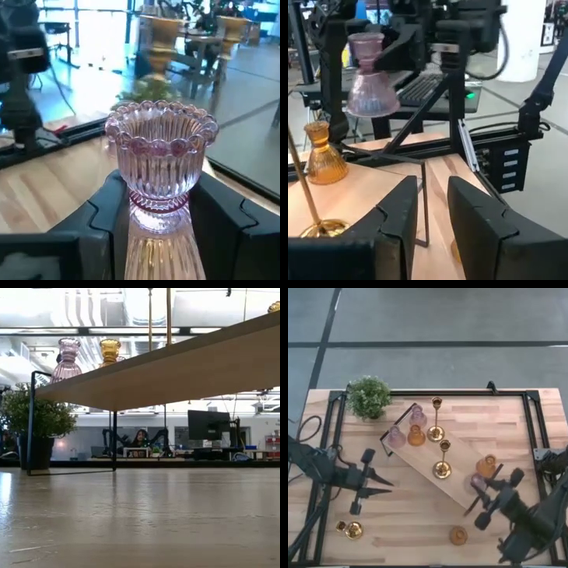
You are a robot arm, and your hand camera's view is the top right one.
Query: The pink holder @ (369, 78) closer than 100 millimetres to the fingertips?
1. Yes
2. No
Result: 2
